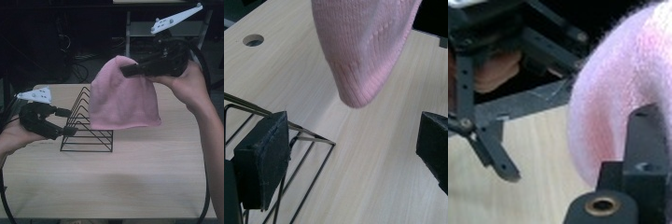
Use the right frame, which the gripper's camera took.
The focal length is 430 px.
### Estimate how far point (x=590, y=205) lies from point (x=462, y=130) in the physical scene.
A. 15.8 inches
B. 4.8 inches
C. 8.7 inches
C

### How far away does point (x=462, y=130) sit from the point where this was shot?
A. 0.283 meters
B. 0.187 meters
A

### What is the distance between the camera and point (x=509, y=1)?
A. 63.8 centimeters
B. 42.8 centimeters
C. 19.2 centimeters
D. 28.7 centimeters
D

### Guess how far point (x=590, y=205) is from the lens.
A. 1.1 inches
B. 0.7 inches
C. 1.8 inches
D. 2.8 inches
D

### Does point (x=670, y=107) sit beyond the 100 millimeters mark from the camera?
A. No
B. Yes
A

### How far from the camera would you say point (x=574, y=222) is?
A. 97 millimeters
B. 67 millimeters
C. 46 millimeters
B

